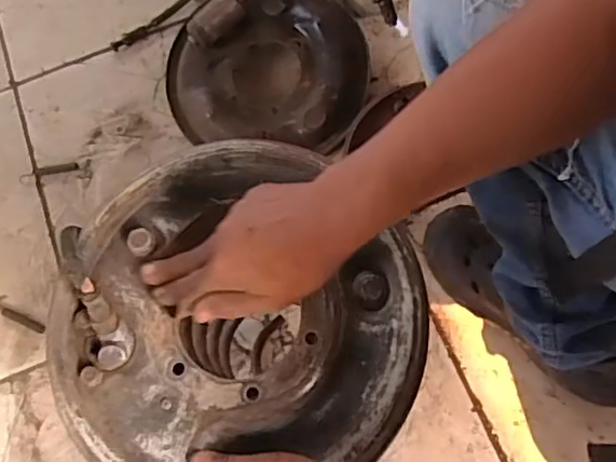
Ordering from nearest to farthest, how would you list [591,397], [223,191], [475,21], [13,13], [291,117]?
[475,21] < [223,191] < [591,397] < [291,117] < [13,13]

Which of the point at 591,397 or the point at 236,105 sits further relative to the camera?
the point at 236,105

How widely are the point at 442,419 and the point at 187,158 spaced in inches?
17.13

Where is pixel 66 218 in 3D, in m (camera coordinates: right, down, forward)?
(-0.317, -0.017, 0.849)

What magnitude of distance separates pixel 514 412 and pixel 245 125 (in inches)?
18.61

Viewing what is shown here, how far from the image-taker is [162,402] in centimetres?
46.7

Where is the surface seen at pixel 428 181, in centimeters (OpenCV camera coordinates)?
(7.5, -3.1, 39.3)

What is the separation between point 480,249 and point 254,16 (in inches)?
17.05

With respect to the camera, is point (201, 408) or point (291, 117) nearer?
point (201, 408)

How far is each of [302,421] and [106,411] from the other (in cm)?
14.0

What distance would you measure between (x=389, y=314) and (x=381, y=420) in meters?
0.076

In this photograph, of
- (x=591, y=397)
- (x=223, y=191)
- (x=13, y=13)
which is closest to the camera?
(x=223, y=191)

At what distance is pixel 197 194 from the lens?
0.514 meters

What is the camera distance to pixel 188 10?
0.937m

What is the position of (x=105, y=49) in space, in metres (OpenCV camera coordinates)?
(-0.297, -0.267, 0.930)

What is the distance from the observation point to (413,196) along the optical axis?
0.397 meters

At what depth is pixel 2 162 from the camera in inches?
34.78

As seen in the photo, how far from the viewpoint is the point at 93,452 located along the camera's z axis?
1.481 ft

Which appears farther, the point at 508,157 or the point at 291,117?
the point at 291,117

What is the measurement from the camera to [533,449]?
72.1 centimetres

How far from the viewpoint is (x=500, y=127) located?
0.371m

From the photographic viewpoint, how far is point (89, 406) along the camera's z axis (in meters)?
0.464

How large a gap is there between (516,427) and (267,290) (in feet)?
1.451
